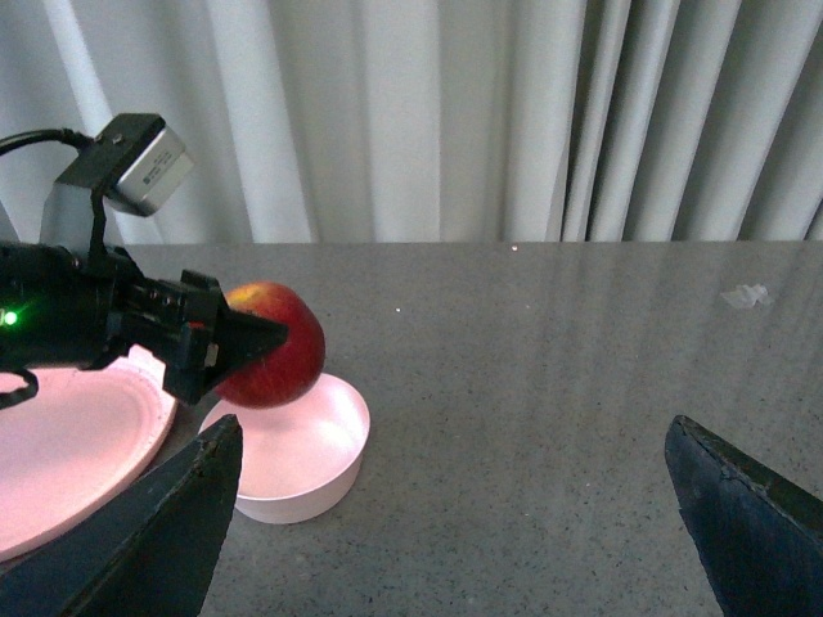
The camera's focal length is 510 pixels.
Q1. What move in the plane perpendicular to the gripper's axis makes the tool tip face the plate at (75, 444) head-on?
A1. Left: 27.7 cm, then down: 22.2 cm.

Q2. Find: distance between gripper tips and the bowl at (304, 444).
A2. 32.6 cm.

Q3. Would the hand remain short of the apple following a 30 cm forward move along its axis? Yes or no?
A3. No.

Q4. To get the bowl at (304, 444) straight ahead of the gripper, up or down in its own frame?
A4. Down.

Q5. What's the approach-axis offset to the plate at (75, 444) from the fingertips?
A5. 22.2 cm.

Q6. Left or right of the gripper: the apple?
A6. Left.

